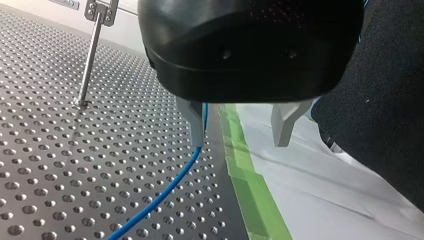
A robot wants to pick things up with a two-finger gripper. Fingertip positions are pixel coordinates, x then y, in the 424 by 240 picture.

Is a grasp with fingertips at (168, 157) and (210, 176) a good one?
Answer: Yes

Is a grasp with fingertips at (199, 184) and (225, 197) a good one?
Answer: No

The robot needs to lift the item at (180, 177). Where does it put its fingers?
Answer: [[169, 171], [194, 184]]

